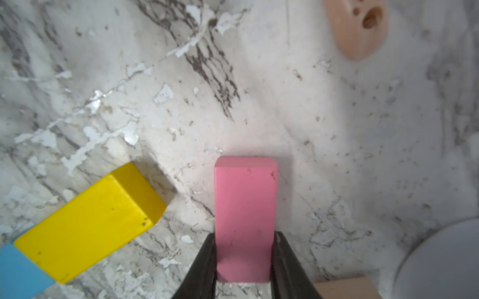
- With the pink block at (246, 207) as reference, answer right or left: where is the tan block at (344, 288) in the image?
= right
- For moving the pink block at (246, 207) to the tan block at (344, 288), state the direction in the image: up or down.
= down
